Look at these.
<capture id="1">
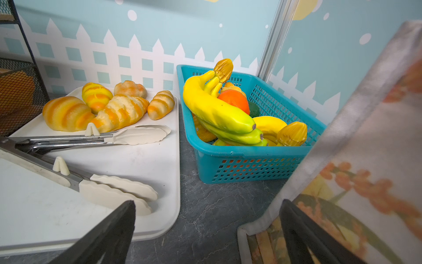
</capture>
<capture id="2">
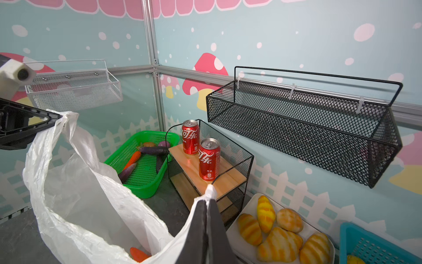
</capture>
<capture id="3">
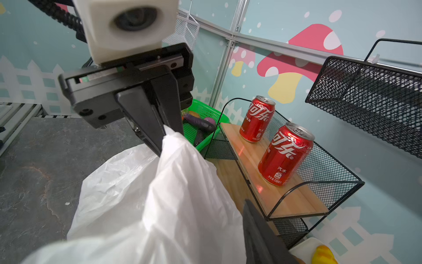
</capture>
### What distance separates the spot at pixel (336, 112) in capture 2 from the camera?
35.5 centimeters

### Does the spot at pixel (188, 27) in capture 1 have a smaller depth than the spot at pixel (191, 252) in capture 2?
nope

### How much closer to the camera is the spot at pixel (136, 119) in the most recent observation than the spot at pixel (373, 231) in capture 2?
29.4 centimeters

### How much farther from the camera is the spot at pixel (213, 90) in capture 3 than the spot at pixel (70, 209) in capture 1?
66.9 centimeters

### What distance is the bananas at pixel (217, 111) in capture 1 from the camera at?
17.1 centimeters

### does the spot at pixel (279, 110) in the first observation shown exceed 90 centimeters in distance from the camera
nope

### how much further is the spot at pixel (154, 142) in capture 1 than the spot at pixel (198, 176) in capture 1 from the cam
4.1 centimeters

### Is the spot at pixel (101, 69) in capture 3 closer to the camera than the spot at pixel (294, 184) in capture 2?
yep

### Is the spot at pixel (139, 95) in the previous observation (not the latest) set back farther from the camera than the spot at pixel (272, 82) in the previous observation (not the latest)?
yep

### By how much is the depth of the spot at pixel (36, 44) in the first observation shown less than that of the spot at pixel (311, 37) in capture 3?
8.7 centimeters

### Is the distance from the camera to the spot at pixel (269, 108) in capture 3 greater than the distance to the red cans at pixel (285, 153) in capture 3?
yep

